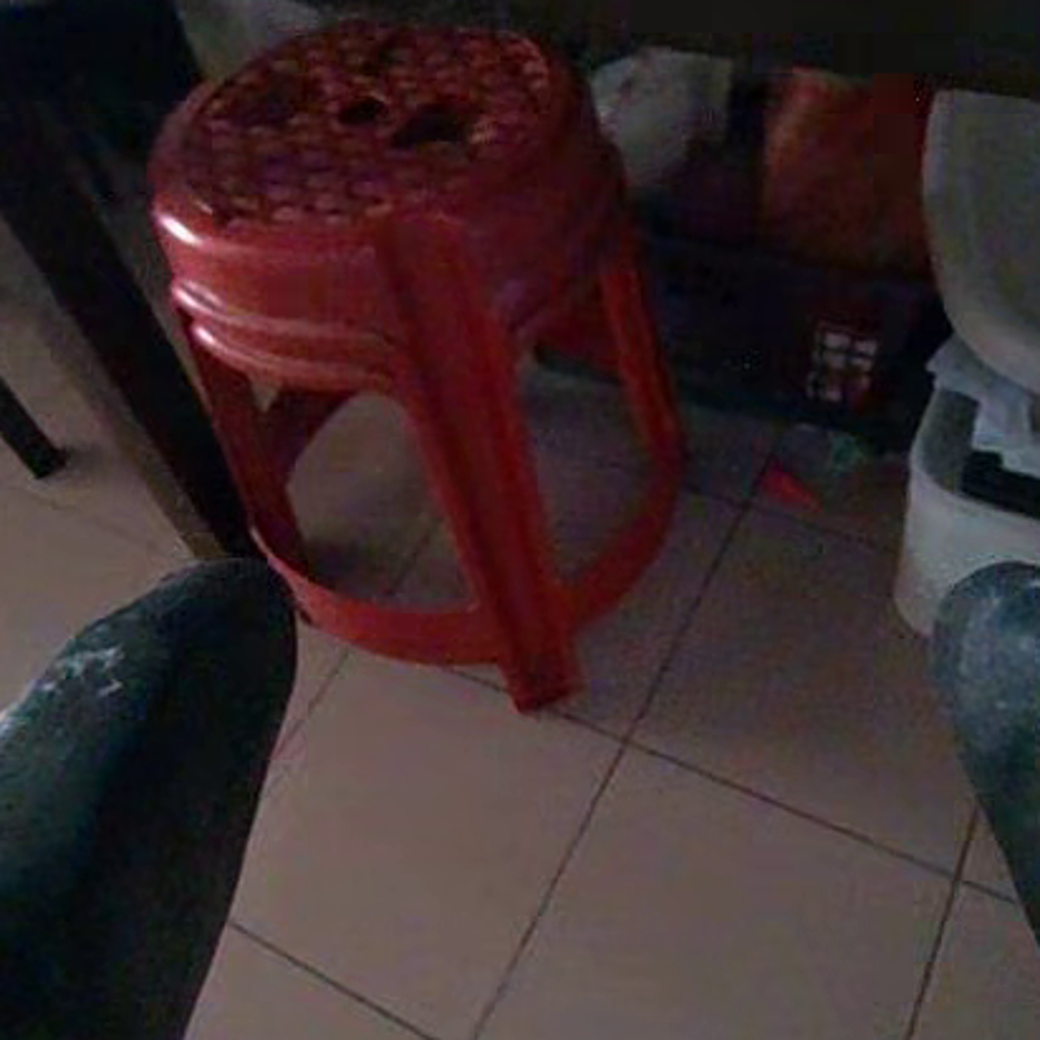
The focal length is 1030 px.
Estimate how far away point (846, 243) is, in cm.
86.5
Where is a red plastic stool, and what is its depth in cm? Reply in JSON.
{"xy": [390, 205], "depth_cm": 56.9}
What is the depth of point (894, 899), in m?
0.764
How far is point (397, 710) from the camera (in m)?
0.904
